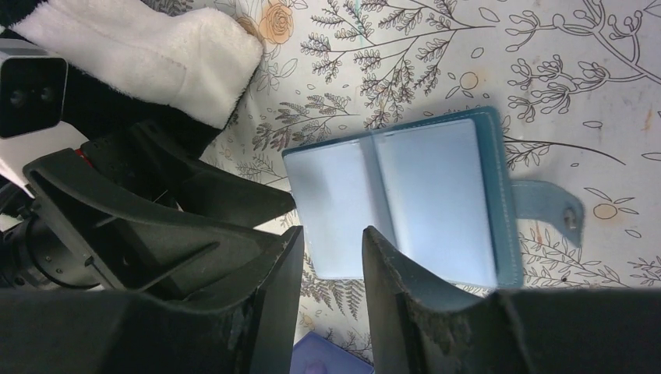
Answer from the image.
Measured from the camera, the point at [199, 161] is 0.237 m away.
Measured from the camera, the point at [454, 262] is 0.199 m away.
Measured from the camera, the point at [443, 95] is 0.185 m away.
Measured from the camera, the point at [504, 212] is 0.179 m away.
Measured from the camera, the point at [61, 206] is 0.153 m away.
